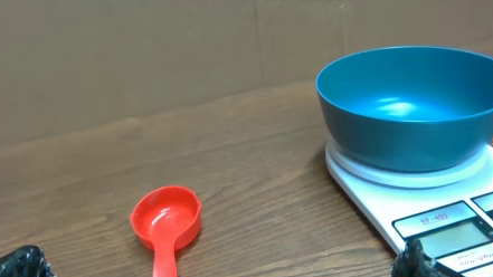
On the screen, to get to the blue bowl at (418, 99), which vertical direction does the scoop at (164, 219) need to take?

up

In this photo, is the white scale at (490, 216) on the left or the right side of the gripper?

right

How far should the white scale at (490, 216) move left/right, up/down and forward/back, in the camera's frame, to reach where the scoop at (164, 219) is?

26.8 cm left, 1.7 cm down, 6.6 cm forward

Left or right: which way does the scoop at (164, 219) travel to reach the blue bowl at (418, 99) in this shot?

right

